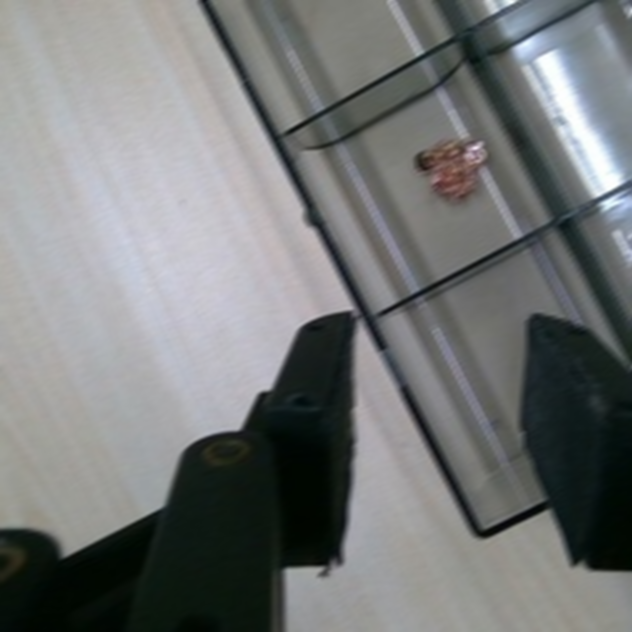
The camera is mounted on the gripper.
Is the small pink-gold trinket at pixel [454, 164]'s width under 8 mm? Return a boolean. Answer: false
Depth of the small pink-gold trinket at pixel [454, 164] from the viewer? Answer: About 182 mm from the camera.
